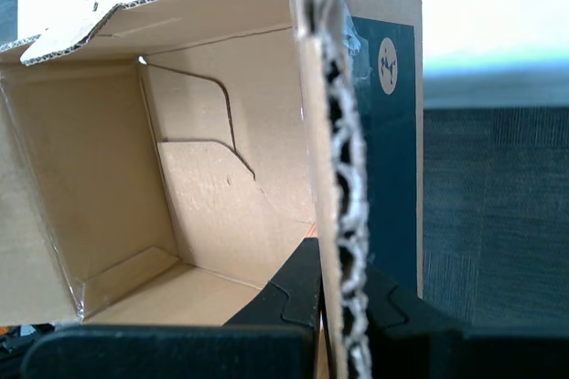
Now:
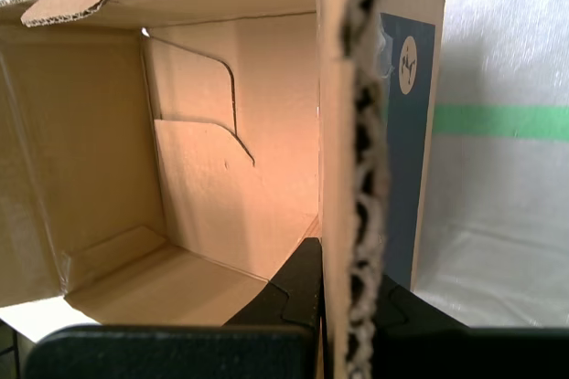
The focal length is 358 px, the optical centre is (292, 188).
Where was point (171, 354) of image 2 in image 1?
on the gripper
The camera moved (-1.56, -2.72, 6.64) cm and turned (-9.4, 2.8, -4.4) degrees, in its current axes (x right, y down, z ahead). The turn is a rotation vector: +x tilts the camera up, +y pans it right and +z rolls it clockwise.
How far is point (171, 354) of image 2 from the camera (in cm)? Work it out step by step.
Same point in image 1: it moves with the camera, so can't triangulate
Depth by eye ≈ 3.5 cm
